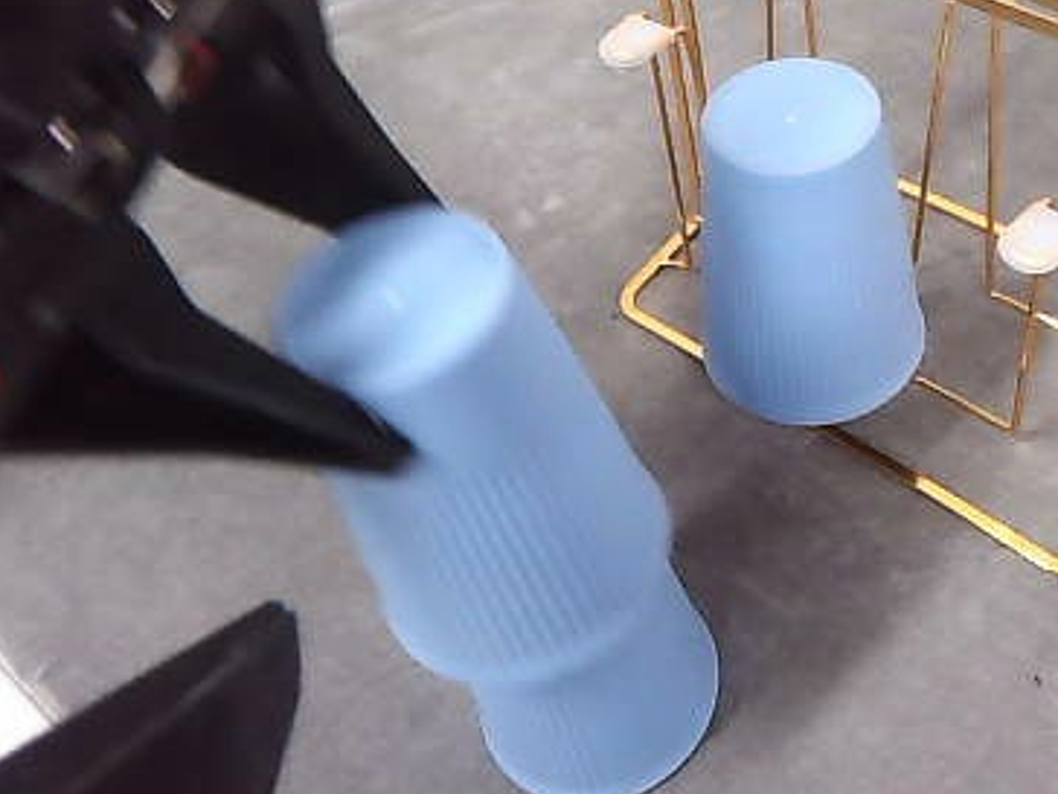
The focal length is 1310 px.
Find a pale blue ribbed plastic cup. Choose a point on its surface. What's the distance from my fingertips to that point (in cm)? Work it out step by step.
Where the fingertips would meet: pixel (722, 642), depth ≈ 12.3 cm
Pale blue ribbed plastic cup: pixel (518, 542), depth ≈ 32.7 cm
Forward = object depth − fingertip depth = 32.7 − 12.3 = 20.4 cm
Right of the fingertips ≈ -4.9 cm
Down from the fingertips ≈ 2.4 cm
Distance = √(forward² + right² + down²) = √(20.4² + (-4.9)² + 2.4²) = 21.1 cm
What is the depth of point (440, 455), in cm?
30.0
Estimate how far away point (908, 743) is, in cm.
42.6
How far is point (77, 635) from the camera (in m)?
0.49
